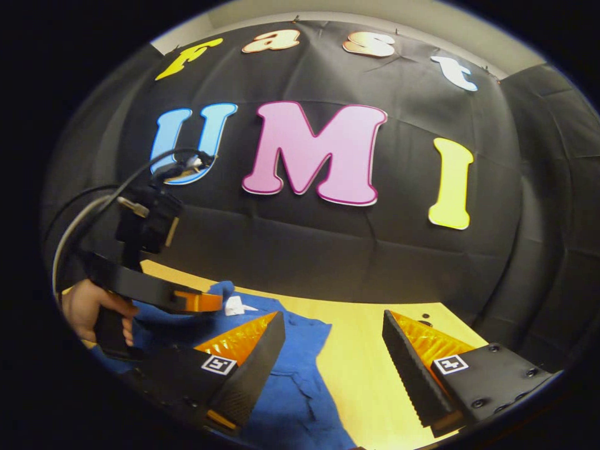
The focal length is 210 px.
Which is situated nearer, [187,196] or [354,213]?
[354,213]

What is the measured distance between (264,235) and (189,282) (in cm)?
32.7

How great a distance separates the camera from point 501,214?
420 mm

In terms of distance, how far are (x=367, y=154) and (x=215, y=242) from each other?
0.52 m

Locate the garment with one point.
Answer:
(301,375)

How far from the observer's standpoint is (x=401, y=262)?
0.50 metres

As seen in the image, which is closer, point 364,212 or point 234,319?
point 234,319

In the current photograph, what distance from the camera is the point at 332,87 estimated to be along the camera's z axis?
45.8cm

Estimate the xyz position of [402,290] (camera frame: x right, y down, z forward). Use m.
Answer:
(0.302, 0.228, 0.520)

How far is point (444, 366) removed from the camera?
0.148 ft

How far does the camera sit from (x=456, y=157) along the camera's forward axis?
0.43m

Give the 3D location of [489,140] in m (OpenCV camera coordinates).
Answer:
(0.645, -0.360, 0.404)

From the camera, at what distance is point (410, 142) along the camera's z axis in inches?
17.42

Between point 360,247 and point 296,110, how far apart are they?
0.47 m

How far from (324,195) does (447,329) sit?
0.51 metres

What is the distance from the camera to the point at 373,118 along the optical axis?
44.0 centimetres

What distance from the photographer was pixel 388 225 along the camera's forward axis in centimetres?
48.7

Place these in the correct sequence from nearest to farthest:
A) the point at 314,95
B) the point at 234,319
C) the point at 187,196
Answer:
1. the point at 234,319
2. the point at 314,95
3. the point at 187,196
